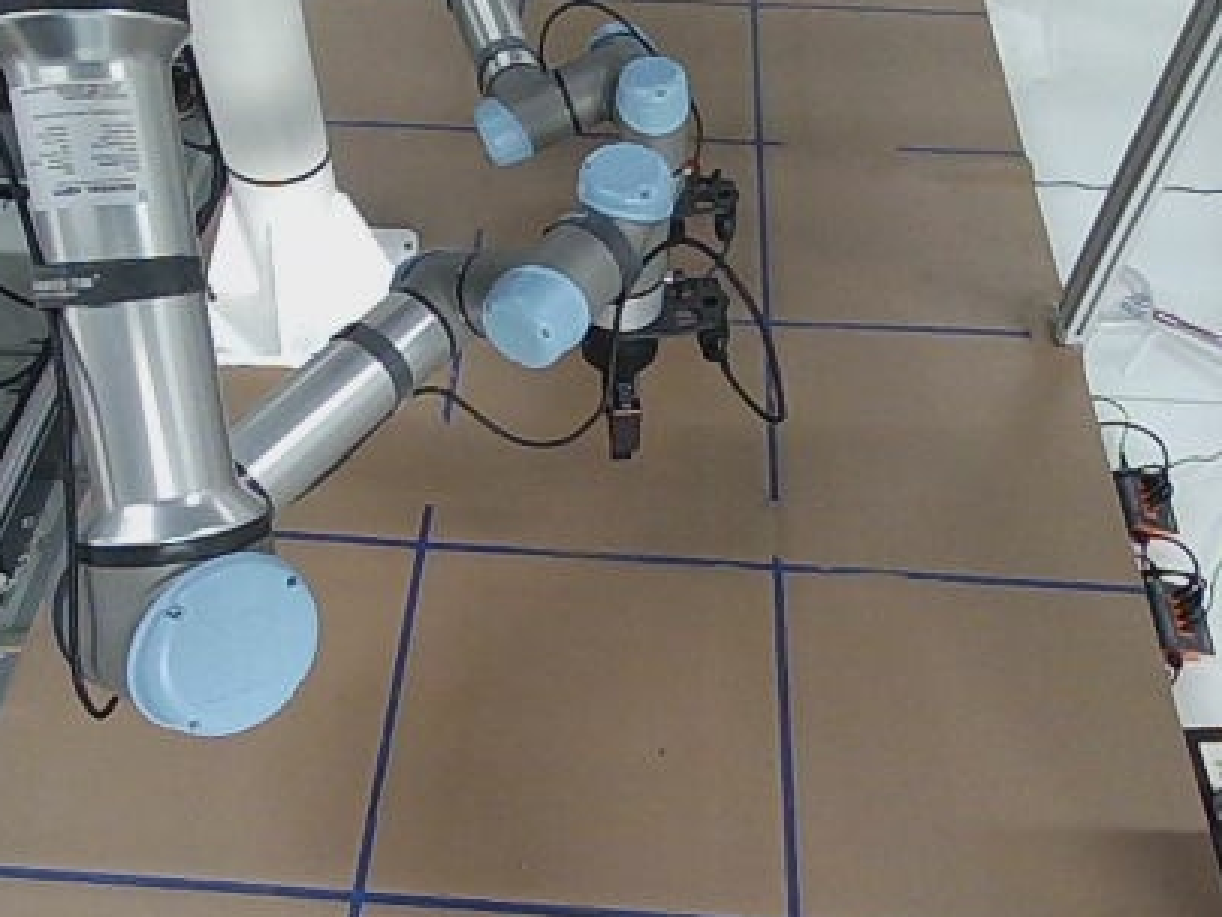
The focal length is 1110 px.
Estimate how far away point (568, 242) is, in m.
0.870
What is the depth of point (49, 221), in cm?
60.8
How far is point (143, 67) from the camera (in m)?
0.594
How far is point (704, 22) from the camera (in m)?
1.887
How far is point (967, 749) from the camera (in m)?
1.114
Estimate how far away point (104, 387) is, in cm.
63.0
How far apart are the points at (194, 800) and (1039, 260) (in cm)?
129.1
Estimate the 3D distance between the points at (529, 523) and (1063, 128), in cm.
129.8
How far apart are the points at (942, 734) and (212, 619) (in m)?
0.762
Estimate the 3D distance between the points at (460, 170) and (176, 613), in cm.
119.6
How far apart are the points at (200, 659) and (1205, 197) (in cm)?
180.8
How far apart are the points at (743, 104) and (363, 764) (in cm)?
124.4
